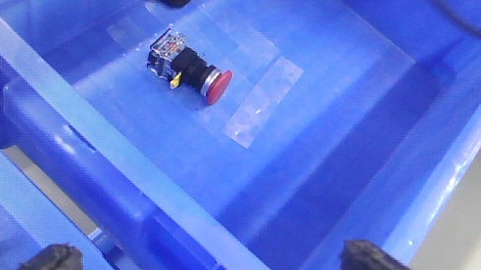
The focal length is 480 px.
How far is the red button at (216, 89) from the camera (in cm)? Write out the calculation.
Physical size: about 3.9 cm
Opposite edges: (207, 104), (230, 70)
Apparent size = sqrt((230 - 207)^2 + (104 - 70)^2) = 41 px
Distance from the camera = focal length * physical size / apparent size = 480 * 3.9 / 41 = 45.7 cm
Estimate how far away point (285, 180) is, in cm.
46.6
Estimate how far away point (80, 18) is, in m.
0.473
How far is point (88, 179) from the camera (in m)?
0.258
